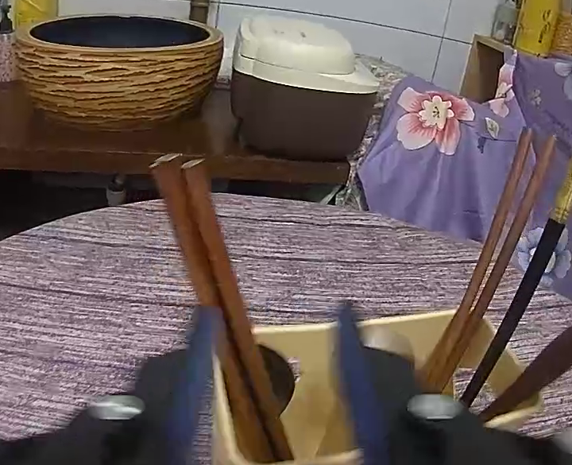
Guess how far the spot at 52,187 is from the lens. Relative to the camera, the spot at 52,187 sits at a depth of 1.036 m.
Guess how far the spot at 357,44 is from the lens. Relative to the camera, the spot at 357,44 sits at a depth of 1.157 m.
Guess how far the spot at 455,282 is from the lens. Relative to the camera, the spot at 455,282 sits at a depth of 0.527 m.
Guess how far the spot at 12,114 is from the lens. Relative to the camera, the spot at 12,114 sits at a depth of 0.752 m.
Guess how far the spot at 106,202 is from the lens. Relative to the camera, the spot at 106,202 sits at a depth of 1.022 m.
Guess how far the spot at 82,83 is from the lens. Relative to the camera, the spot at 82,83 sits at a depth of 0.661 m.
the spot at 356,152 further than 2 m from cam no
